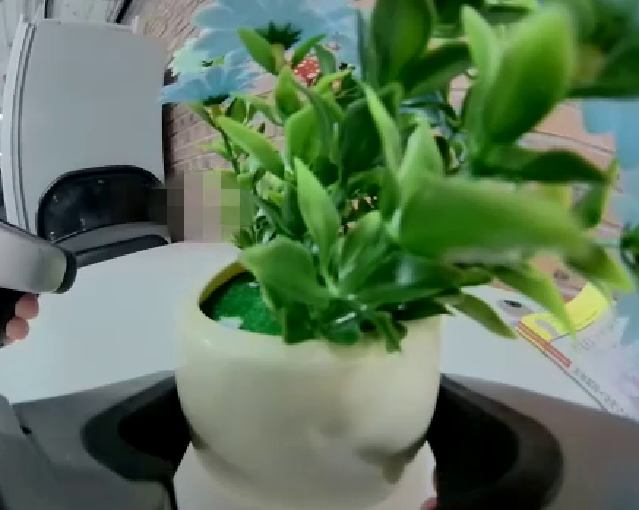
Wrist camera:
**Range to the pot located at <307, 389>?**
4.4 cm

**What distance separates the spot at pixel <277, 456> from the pot located at <307, 389>?**
2.3 cm

**What's the distance to the spot at pixel <277, 456> from the camera position?**
4.3 cm

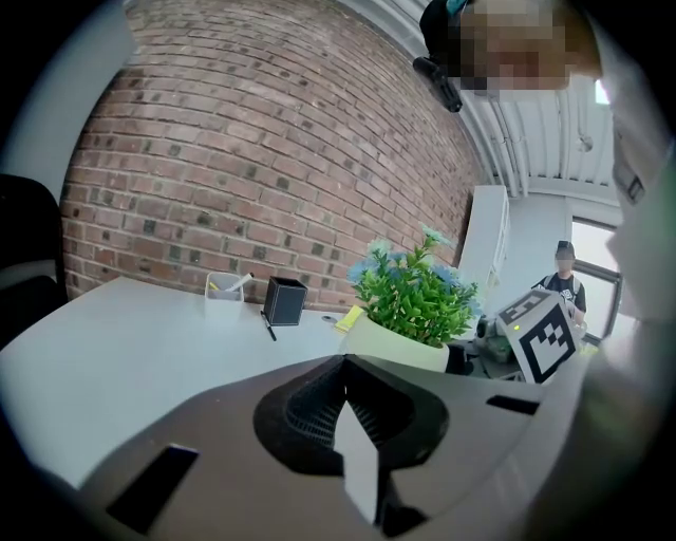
**Range to the pot located at <396, 344>?**
13.4 cm

**What distance separates the spot at pixel <311, 400> from the spot at pixel <434, 387>?**
5.8 cm

**What's the distance to the spot at pixel <335, 409> from the camera position?**
8.5 cm

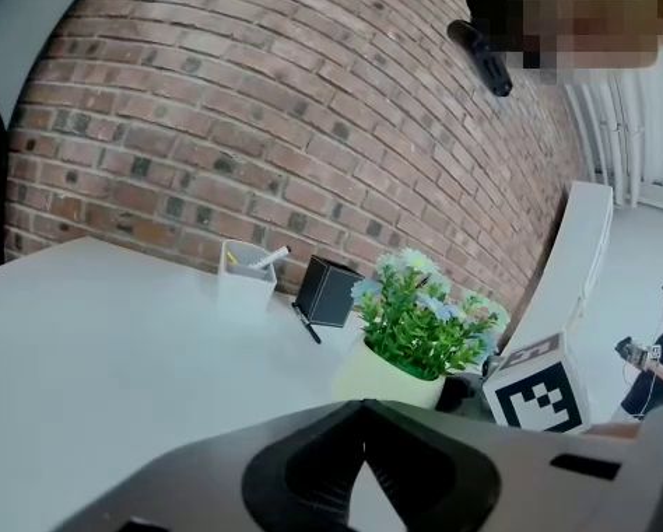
**Range to the spot at pixel <318, 431>?**
6.2 cm

**What distance separates the spot at pixel <467, 392> from the black cube box located at <325, 293>?**
25.8 cm

**What's the distance to the black cube box located at <325, 293> from the camera position?**
35.9 cm

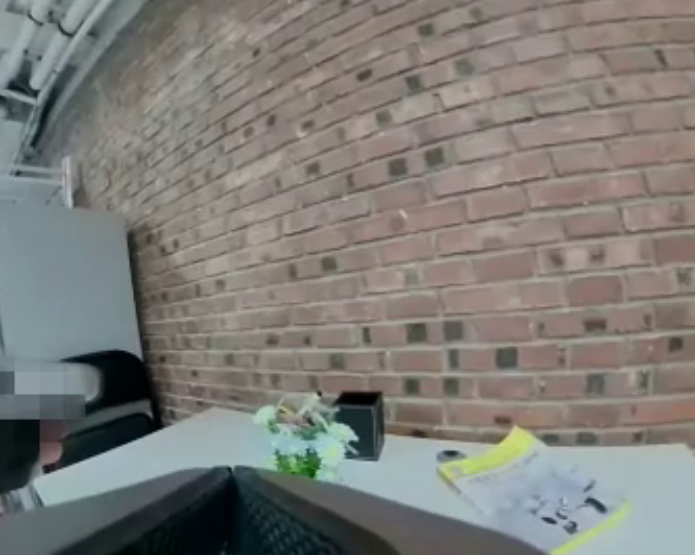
**Range to the spot at pixel <111, 422>?**
61.4 cm

**What distance separates the brick wall located at <508, 165> from the spot at pixel <264, 55>?**
53.8 cm

**What's the distance to the brick wall located at <508, 165> from the camera position?**
49.2 cm

